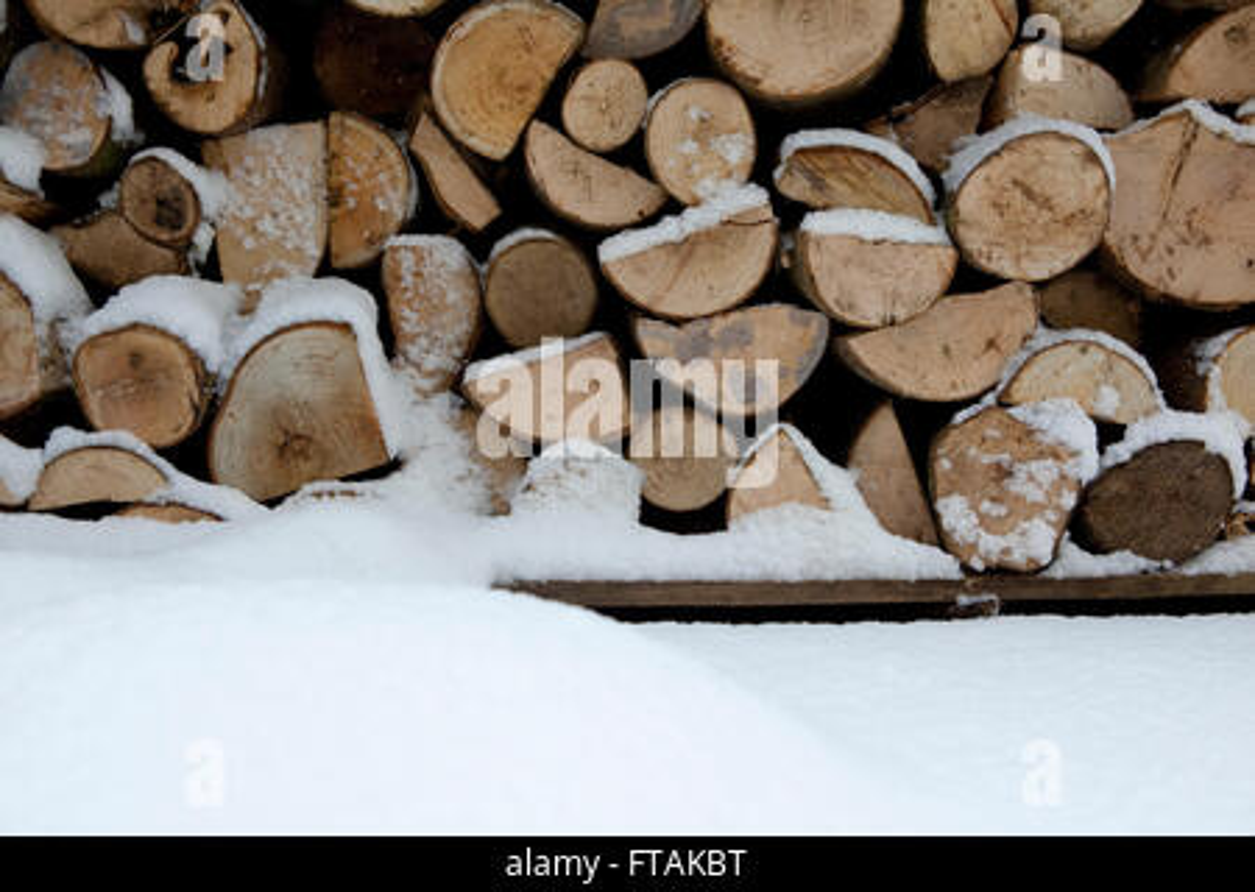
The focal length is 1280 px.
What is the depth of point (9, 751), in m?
0.840
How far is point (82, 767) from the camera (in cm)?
83.7
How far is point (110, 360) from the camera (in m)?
1.302
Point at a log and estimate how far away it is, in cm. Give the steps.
Location: (946, 347)
Edge pixels: (857, 372), (1036, 316)
Span in the image = sqrt((1036 - 857)^2 + (372 - 316)^2) = 188 px
Actual span ≈ 19.0 cm
Distance = focal length * actual span / span in the image = 1280 * 19.0 / 188 = 129.4 cm
